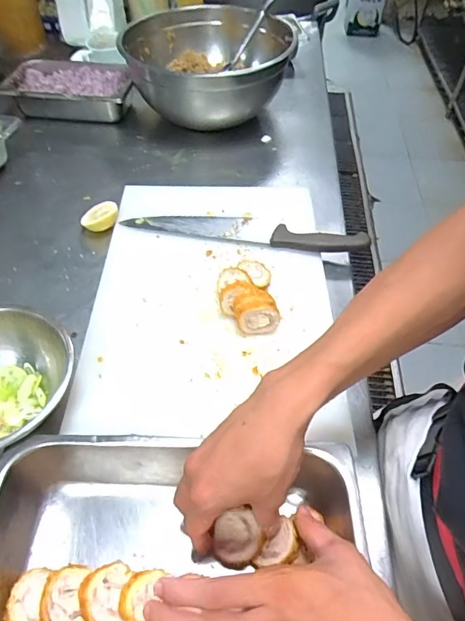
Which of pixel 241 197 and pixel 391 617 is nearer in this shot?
pixel 391 617

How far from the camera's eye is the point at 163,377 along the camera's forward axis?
1.682ft

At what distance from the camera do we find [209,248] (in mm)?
643

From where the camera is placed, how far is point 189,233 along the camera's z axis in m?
0.664

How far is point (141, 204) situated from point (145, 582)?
1.713ft

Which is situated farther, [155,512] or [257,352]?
[257,352]

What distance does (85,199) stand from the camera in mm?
752

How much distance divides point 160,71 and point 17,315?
0.476m

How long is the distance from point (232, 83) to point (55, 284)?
1.460ft

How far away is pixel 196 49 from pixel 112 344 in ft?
2.555

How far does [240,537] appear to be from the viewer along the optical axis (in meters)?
0.398

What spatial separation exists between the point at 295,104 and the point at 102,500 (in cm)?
90.9

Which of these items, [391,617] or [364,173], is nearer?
[391,617]

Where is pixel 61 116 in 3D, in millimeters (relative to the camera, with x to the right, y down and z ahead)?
(-361, -409, 921)

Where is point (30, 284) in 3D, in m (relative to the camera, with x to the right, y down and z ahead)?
(-0.286, -0.037, 0.621)

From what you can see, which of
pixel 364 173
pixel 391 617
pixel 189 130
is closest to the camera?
pixel 391 617

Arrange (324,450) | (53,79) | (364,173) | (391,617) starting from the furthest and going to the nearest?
1. (364,173)
2. (53,79)
3. (324,450)
4. (391,617)

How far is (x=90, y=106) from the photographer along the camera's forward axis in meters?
0.882

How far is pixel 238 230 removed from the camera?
0.660m

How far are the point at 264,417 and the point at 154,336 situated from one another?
0.852 feet

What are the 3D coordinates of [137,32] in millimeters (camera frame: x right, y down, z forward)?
(-195, -567, 892)

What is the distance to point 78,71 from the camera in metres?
0.972

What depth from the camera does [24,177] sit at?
0.796 m
